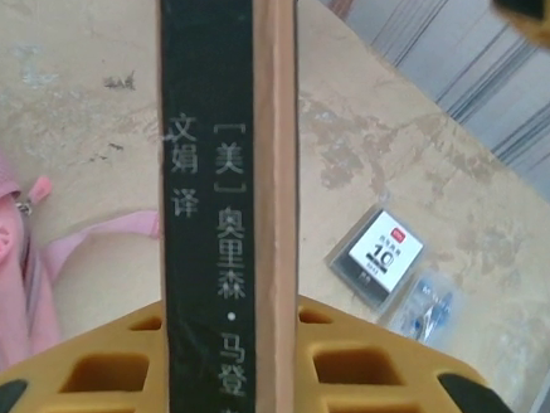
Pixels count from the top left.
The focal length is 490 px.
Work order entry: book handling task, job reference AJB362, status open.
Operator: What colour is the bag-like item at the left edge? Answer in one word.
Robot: Pink
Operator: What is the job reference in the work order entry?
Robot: AJB362
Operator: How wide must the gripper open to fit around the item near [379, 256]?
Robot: 6.0 centimetres
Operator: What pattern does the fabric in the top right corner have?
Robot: Stripes
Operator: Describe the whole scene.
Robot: A dark book with pale Chinese characters on it is held upright between two orange-yellow gripper fingers. Behind it is a worn beige surface with a pink zipped item and strap on the left, and a small dark box with a white label beside a clear container with blue items on the right. Striped material shows in the top right corner.
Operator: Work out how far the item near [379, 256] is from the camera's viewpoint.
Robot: 41.9 centimetres
